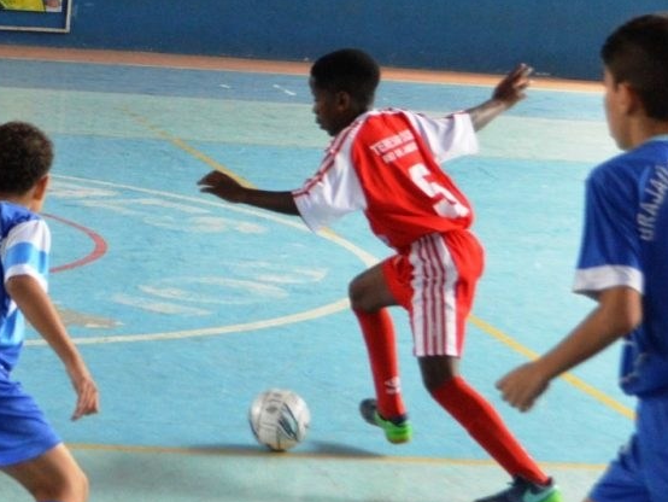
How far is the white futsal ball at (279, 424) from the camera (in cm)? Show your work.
Opposite edges: (279, 388), (279, 452)
Actual size ≈ 23.9 cm
Size in pixels = 452 - 388 = 64 px
Focal length ≈ 1590 px
Distance = focal length * actual size / size in pixels = 1590 * 23.9 / 64 = 593.8 cm
